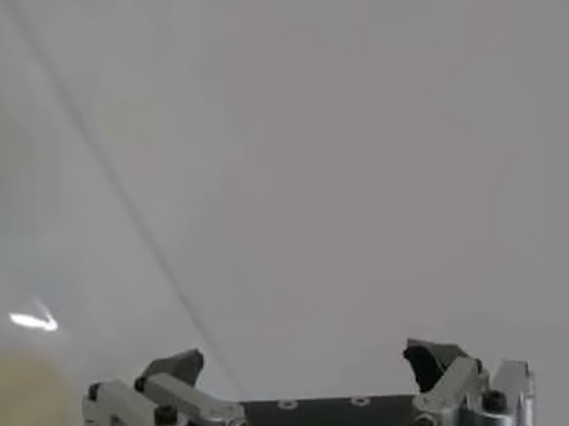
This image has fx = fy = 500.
[INFO] the surface at (242,240) depth: 22.4 inches
[INFO] the surface at (264,140) ↔ the surface at (242,240) distance: 4.5 inches
[INFO] Distance (the surface at (238,314), the surface at (568,306)): 13.6 inches
[INFO] distance camera to the surface at (249,70): 21.1 inches
[INFO] farther item, the surface at (264,140) vs the surface at (516,123): the surface at (264,140)
[INFO] true distance the surface at (198,11) to the surface at (516,123): 13.4 inches
[INFO] viewer distance to the surface at (568,306): 18.8 inches
